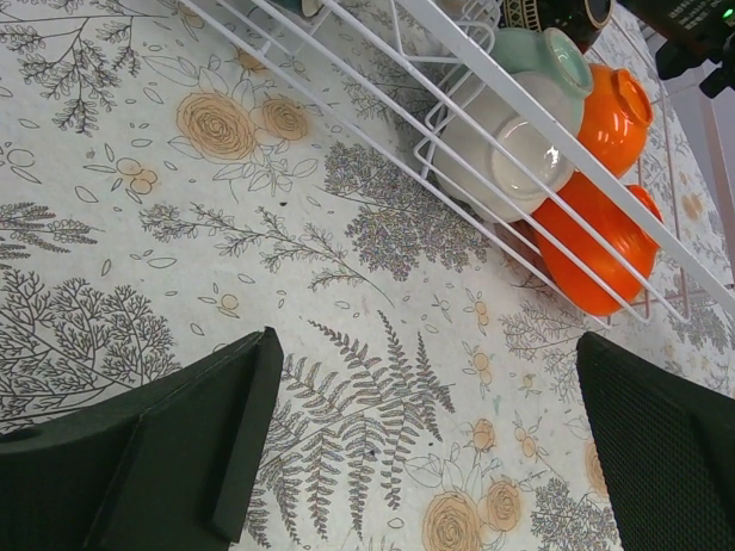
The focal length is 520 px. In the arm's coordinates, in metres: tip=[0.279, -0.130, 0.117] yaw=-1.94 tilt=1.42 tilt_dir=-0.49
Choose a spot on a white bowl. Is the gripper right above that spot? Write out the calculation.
White bowl: pixel (487, 109)
Going straight down, the gripper lands at: (269, 409)
Error right in the picture: about 0.070 m
Error up in the picture: about 0.168 m
Picture right, in the arm's axes = (cos(yaw), sin(yaw)) = (cos(-1.94), sin(-1.94)) = (-0.361, -0.933)
Picture up, in the arm's axes = (-sin(yaw), cos(yaw)) = (0.933, -0.361)
Move = error right * picture right + error up * picture up = 0.070 * (-0.361, -0.933) + 0.168 * (0.933, -0.361) = (0.131, -0.126) m
Target = tip + move = (0.279, -0.130) + (0.131, -0.126) = (0.410, -0.256) m
Distance to move = sqrt(0.131^2 + (-0.126)^2) = 0.182 m
Lined up (within 0.02 m)? 0.182 >= 0.02, so no
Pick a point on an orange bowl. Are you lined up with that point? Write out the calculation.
Orange bowl: pixel (586, 198)
Going straight down, the gripper lands at: (269, 409)
Error right in the picture: about 0.171 m
Error up in the picture: about 0.159 m
Picture right, in the arm's axes = (cos(yaw), sin(yaw)) = (cos(-1.94), sin(-1.94)) = (-0.361, -0.933)
Picture up, in the arm's axes = (-sin(yaw), cos(yaw)) = (0.933, -0.361)
Move = error right * picture right + error up * picture up = 0.171 * (-0.361, -0.933) + 0.159 * (0.933, -0.361) = (0.087, -0.217) m
Target = tip + move = (0.279, -0.130) + (0.087, -0.217) = (0.366, -0.347) m
Distance to move = sqrt(0.087^2 + (-0.217)^2) = 0.234 m
Lined up (within 0.02 m)? 0.234 >= 0.02, so no
